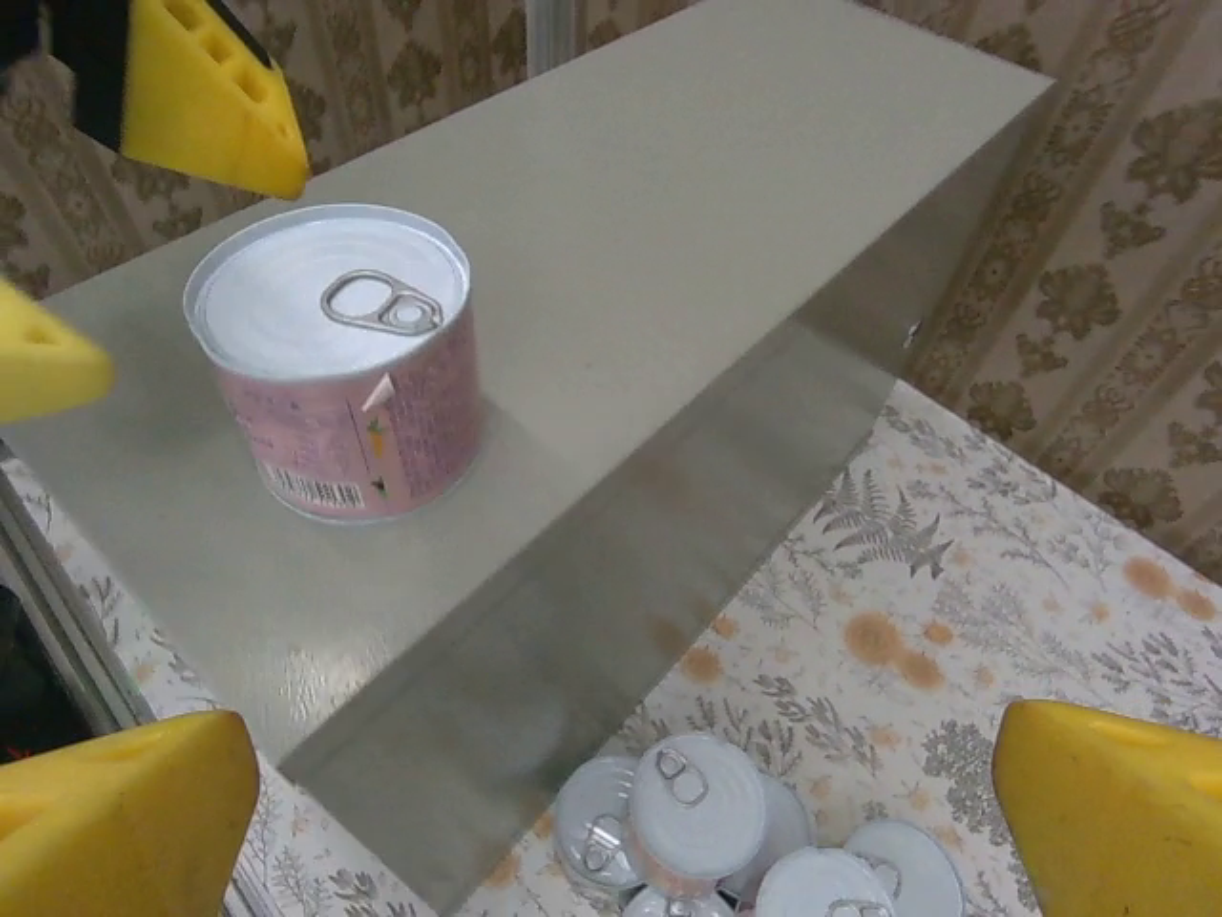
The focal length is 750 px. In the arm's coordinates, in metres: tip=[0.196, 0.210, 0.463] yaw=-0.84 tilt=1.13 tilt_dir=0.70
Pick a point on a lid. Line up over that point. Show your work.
Lid: at (697, 810)
Going straight down, the gripper lands at: (597, 889)
Gap right in the picture ≈ 0.061 m
Gap up in the picture ≈ 0.073 m
Picture right, in the arm's axes = (cos(yaw), sin(yaw)) = (cos(-0.84), sin(-0.84)) = (0.667, -0.745)
Picture up, in the arm's axes = (-sin(yaw), cos(yaw)) = (0.745, 0.667)
Move = gap right · picture right + gap up · picture up = 0.061 · (0.667, -0.745) + 0.073 · (0.745, 0.667) = (0.095, 0.003) m
Target = tip + move = (0.196, 0.210) + (0.095, 0.003) = (0.291, 0.213) m
Distance to move = √(0.095² + 0.003²) = 0.095 m
Lined up to begin with (within 0.02 m)? 0.095 ≥ 0.02, so no
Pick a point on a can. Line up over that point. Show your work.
Can: at (329, 314)
Going straight down, the gripper lands at: (597, 889)
Gap right in the picture ≈ -0.072 m
Gap up in the picture ≈ 0.121 m
Picture right, in the arm's axes = (cos(yaw), sin(yaw)) = (cos(-0.84), sin(-0.84)) = (0.667, -0.745)
Picture up, in the arm's axes = (-sin(yaw), cos(yaw)) = (0.745, 0.667)
Move = gap right · picture right + gap up · picture up = -0.072 · (0.667, -0.745) + 0.121 · (0.745, 0.667) = (0.042, 0.134) m
Target = tip + move = (0.196, 0.210) + (0.042, 0.134) = (0.238, 0.344) m
Distance to move = √(0.042² + 0.134²) = 0.140 m
Lined up to begin with (within 0.02 m)? 0.140 ≥ 0.02, so no
